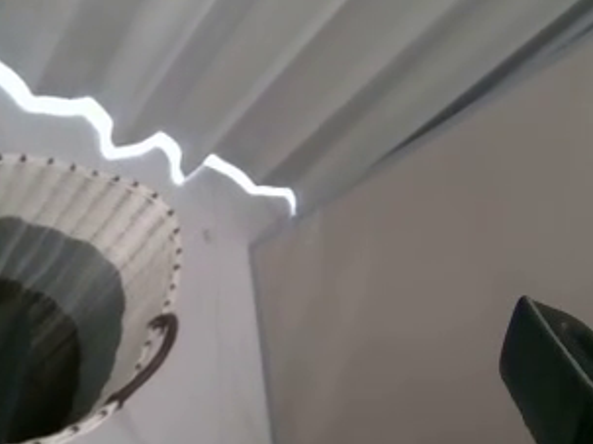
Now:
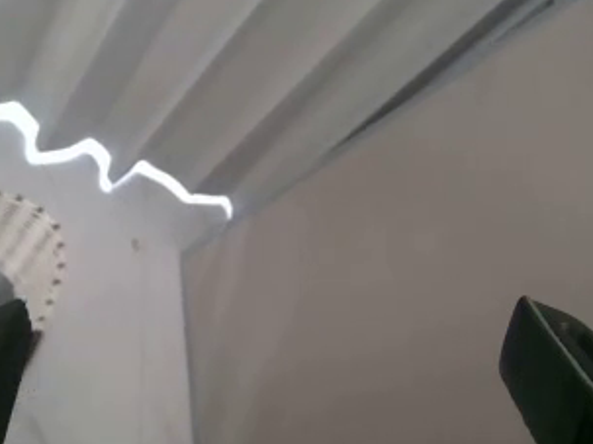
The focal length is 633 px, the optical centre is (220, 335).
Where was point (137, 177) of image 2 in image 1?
[206, 169]
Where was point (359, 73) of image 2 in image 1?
[437, 63]
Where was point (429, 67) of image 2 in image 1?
[508, 57]
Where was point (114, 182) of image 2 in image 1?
[186, 175]
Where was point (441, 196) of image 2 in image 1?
[533, 184]
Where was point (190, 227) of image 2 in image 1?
[257, 220]
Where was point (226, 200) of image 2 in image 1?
[289, 192]
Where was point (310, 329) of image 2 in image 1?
[394, 318]
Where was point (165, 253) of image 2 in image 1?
[233, 245]
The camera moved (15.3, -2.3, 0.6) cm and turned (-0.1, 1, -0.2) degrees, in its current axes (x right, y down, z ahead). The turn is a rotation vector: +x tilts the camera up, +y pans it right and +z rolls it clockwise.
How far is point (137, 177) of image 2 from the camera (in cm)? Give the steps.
Match in image 1: (206, 169)
Lens distortion: small
With the camera's turn undone = (206, 169) rotated by (0.1, -1, 0.2) degrees = (196, 168)
Shift in x = 196 − 137 = 59 px
Pixels from centre = 196 − 220 = -24 px
Depth = (focal length × move right − pixels from centre × move ahead) / shift = (633 × 15.3 − (-24) × 0.6) / 59 = (9684.9 − (-14.4)) / 59 = 9699.3 / 59 = 164.4 cm
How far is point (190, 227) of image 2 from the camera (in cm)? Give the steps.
Match in image 1: (257, 220)
Lens distortion: small
With the camera's turn undone = (257, 220) rotated by (0.1, -1, 0.2) degrees = (246, 219)
Shift in x = 246 − 190 = 56 px
Pixels from centre = 246 − 220 = 26 px
Depth = (focal length × move right − pixels from centre × move ahead) / shift = (633 × 15.3 − 26 × 0.6) / 56 = (9684.9 − 15.6) / 56 = 9669.3 / 56 = 172.7 cm
